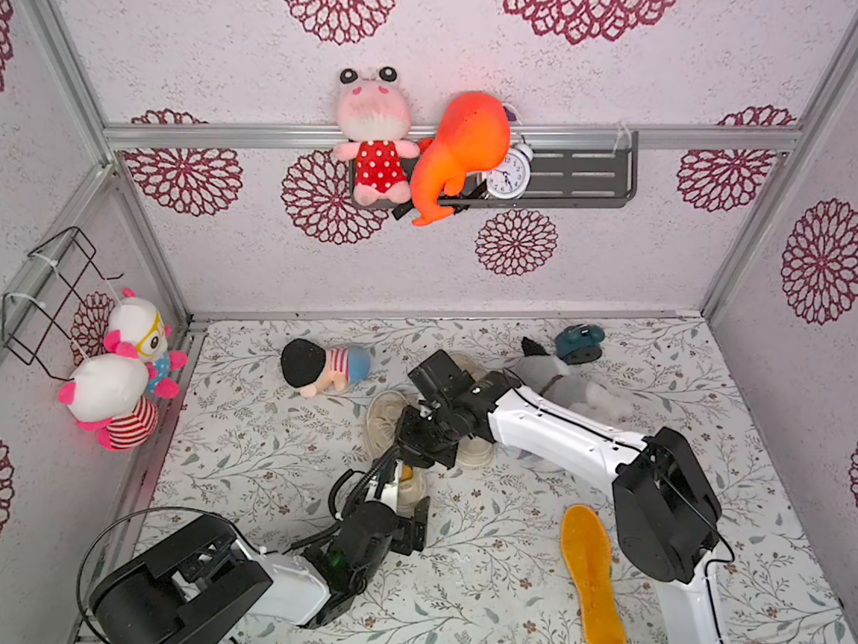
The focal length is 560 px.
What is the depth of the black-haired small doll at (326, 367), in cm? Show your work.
Edge pixels: (280, 367), (371, 367)
Actual size ≈ 17.3 cm
Size in pixels = 371 - 280 = 91 px
Distance = focal length · actual size / size in pixels = 560 · 17.3 / 91 = 106.5 cm
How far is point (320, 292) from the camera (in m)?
1.235
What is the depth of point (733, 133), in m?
0.958
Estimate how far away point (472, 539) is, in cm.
91.6
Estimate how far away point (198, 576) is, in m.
0.516
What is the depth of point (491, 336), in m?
1.205
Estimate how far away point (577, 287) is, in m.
1.238
